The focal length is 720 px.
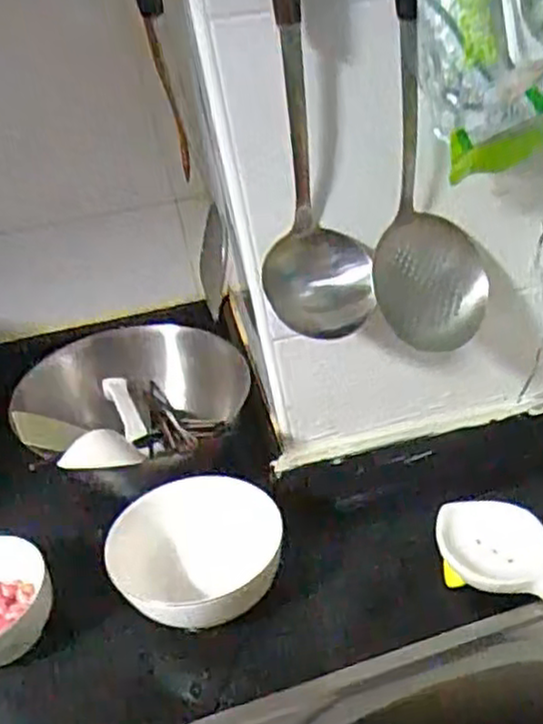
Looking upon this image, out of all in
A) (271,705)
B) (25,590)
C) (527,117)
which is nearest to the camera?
(527,117)

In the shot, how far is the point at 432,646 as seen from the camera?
0.60 meters

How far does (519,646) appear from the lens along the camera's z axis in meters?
0.59

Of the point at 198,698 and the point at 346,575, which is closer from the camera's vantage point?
the point at 198,698

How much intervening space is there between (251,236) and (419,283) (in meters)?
0.43

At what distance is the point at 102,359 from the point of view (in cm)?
91.4

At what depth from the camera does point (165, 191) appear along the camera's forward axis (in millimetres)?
914

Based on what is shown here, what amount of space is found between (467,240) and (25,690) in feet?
1.84

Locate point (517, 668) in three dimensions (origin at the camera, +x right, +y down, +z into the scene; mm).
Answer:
(215, 271, 581)

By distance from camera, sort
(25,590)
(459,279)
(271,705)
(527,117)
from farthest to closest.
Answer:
(25,590) > (459,279) > (271,705) > (527,117)

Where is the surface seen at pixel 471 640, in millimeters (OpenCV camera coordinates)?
(176, 248, 596)

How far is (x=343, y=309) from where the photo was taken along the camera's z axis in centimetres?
60.5

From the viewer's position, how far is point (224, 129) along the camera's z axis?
85.1cm

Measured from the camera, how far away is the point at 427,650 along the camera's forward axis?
597mm

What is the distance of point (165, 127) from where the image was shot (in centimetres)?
84.1

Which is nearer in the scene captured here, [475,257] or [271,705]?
[271,705]

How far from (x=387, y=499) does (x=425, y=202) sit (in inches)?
12.34

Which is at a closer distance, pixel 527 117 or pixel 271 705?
pixel 527 117

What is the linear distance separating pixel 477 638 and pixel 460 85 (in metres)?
0.44

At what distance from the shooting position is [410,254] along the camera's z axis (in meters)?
0.63

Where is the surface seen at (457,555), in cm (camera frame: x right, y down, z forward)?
(17.5, 18.2, 64.7)

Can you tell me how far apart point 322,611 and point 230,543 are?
11.7 cm

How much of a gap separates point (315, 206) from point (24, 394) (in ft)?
1.24
